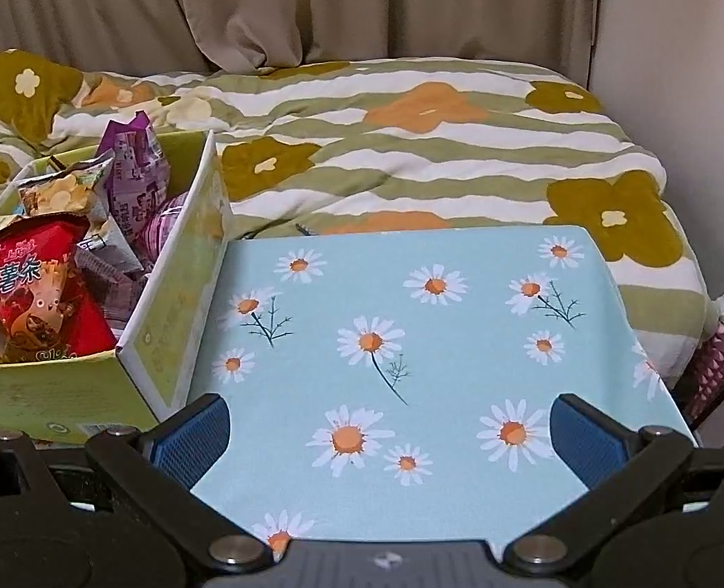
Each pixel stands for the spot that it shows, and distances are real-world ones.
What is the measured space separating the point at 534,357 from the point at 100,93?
125.9 centimetres

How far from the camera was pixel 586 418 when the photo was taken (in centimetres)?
11.0

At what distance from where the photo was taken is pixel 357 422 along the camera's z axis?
0.40 metres

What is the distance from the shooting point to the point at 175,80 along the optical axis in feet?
4.21

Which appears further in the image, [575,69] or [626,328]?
[575,69]

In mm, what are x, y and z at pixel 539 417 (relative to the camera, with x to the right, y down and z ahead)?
(140, 99, 386)

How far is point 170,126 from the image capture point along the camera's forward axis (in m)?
1.10

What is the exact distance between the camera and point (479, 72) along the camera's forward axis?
122.2 centimetres

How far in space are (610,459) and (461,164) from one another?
3.028 ft

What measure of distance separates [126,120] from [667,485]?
1232 millimetres

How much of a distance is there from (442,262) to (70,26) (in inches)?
52.93

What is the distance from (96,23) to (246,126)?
65.1cm

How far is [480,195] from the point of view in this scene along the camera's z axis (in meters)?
0.90

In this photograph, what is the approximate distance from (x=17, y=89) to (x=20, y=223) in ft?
3.43

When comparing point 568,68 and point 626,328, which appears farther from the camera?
point 568,68

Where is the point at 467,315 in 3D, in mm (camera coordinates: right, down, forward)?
(97, 19, 466)

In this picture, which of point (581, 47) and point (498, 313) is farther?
point (581, 47)

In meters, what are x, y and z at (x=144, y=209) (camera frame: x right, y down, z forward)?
(-0.205, -0.079, 0.451)

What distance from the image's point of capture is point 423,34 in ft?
4.38

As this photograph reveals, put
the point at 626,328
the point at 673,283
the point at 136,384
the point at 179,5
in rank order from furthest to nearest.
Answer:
the point at 179,5
the point at 673,283
the point at 626,328
the point at 136,384

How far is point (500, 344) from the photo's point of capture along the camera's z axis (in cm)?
44.1

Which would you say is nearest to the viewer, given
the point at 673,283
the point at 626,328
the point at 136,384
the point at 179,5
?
the point at 136,384

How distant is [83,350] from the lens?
0.34 meters
